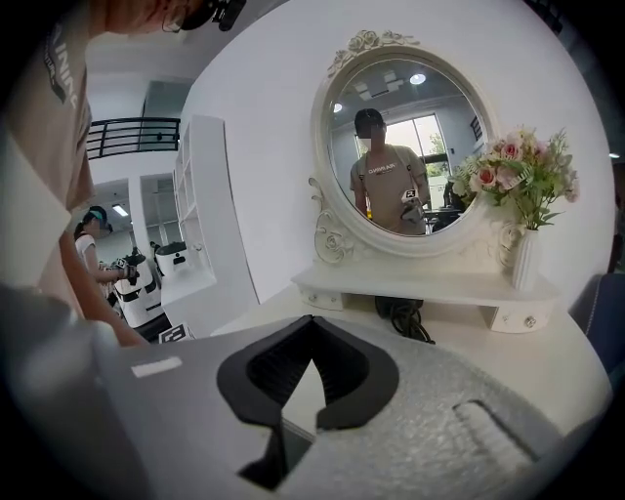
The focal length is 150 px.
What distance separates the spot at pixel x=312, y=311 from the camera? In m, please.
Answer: 0.437 m.
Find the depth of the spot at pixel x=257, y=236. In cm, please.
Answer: 81.1 cm.
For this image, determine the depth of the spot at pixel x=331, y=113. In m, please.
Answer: 0.370 m.
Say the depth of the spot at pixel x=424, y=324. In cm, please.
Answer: 27.6 cm.
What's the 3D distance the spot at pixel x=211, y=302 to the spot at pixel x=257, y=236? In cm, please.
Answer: 50.9 cm.
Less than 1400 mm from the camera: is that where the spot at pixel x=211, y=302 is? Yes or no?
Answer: Yes.
